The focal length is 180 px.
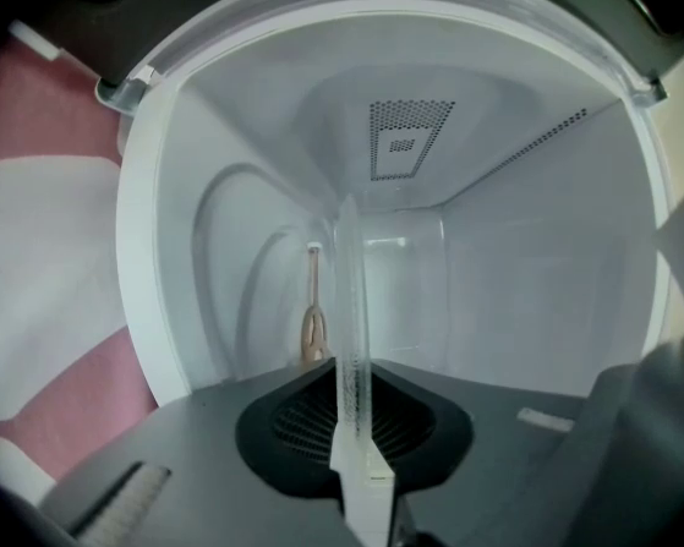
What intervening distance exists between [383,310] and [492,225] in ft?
0.67

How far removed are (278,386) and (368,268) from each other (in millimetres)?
246

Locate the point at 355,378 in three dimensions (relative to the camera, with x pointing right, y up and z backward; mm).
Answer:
(7, -59, -95)

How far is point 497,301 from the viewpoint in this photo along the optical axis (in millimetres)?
180

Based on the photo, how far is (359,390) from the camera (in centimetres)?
9.3

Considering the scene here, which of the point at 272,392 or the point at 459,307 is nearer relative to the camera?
the point at 272,392

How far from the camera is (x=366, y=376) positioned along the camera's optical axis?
9.5cm

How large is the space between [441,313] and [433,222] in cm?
15.7

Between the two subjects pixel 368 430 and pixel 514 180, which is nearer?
pixel 368 430

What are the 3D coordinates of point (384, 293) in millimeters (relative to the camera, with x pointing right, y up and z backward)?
(71, -33, -301)

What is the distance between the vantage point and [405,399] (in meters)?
0.07

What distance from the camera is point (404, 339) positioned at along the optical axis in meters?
0.29

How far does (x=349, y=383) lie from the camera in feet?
0.31

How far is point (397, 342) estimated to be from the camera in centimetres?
29.6

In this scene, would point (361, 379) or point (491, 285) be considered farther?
point (491, 285)

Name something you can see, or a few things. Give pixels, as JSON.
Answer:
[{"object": "turntable plate", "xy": [350, 290]}, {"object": "vent grille", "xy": [409, 138]}]

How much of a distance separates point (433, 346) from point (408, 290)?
0.367ft

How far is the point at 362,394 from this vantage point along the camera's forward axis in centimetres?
9.2
